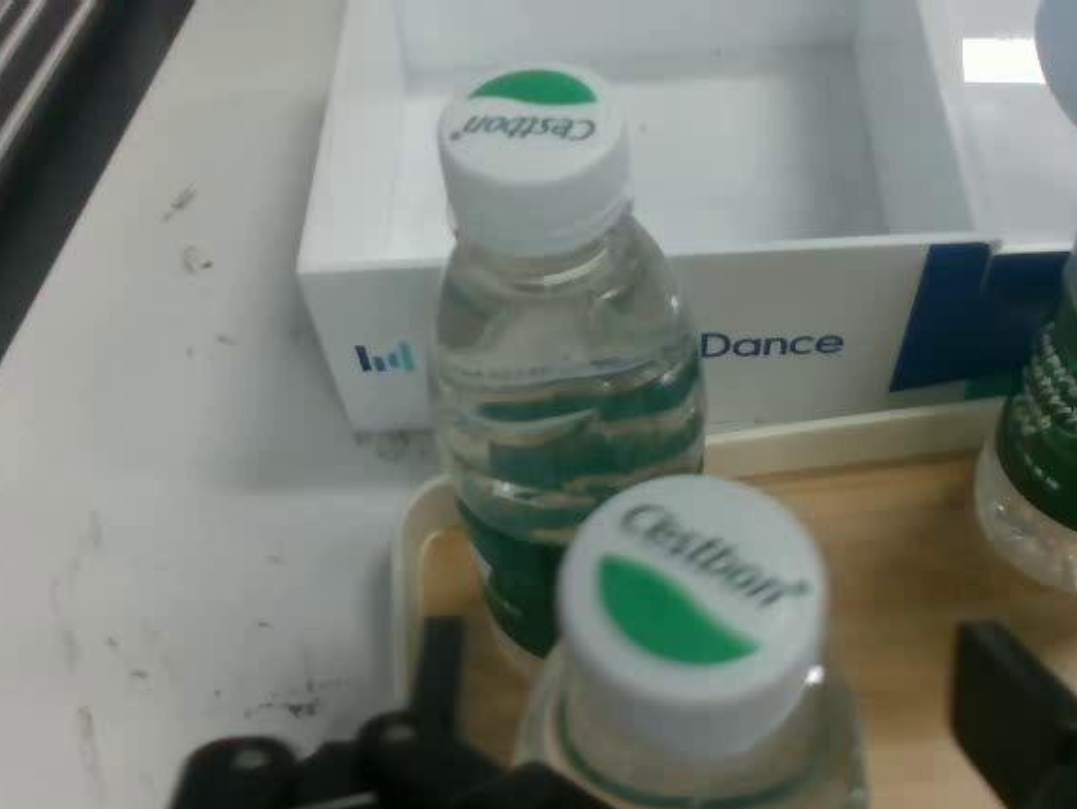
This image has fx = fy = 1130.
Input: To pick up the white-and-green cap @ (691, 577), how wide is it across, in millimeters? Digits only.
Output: 35
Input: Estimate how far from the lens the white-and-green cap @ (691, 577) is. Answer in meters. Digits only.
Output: 0.157
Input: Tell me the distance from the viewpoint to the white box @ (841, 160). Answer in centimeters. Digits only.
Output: 44.4
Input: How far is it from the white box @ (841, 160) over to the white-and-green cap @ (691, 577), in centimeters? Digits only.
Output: 33.2
